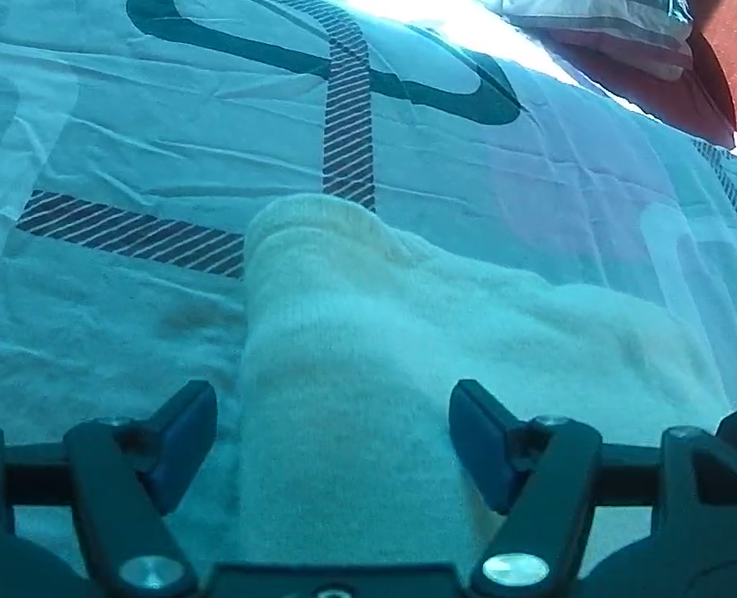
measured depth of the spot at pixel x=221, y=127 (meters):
0.276
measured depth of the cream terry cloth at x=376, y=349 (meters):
0.171
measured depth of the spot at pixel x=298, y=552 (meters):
0.131
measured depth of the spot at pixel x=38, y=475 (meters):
0.086
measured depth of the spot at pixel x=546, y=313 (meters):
0.231
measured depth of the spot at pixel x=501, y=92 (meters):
0.388
